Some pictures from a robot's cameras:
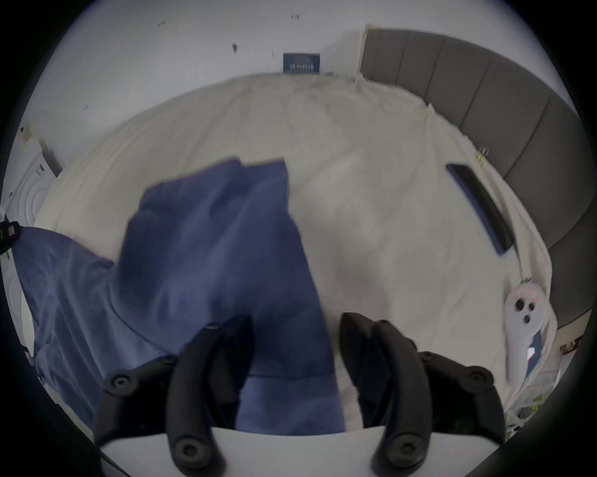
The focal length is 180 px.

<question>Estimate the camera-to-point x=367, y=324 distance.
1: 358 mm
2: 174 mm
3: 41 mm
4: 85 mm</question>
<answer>4</answer>
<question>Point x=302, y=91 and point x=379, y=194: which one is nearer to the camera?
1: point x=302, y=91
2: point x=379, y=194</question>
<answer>2</answer>
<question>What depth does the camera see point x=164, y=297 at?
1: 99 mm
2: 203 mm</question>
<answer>1</answer>
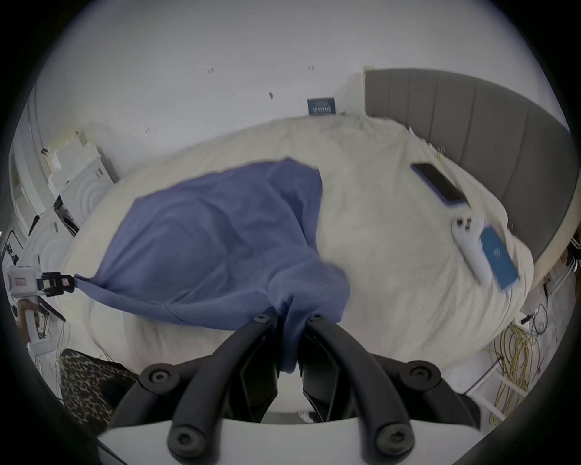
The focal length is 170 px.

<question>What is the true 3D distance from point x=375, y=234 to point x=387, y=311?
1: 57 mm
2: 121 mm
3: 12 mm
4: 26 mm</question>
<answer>2</answer>
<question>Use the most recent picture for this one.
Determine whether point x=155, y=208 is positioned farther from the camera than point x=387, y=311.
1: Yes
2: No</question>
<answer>1</answer>
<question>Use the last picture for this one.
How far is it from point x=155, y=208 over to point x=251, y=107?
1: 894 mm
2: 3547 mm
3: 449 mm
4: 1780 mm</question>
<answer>1</answer>
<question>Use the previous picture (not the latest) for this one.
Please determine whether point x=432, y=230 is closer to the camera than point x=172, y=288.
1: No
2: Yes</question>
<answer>1</answer>
